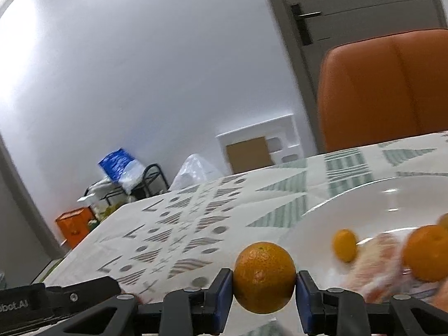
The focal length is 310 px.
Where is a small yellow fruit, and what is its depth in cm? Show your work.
Location: (345, 242)
Edges: (344, 229), (344, 261)
Size in pixels = 261 - 229 = 32 px
True size ≈ 2.7 cm
Depth = focal length * true size / size in pixels = 310 * 2.7 / 32 = 26.2 cm
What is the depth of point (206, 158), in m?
1.866
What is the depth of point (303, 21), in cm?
137.8
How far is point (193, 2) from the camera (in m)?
1.398
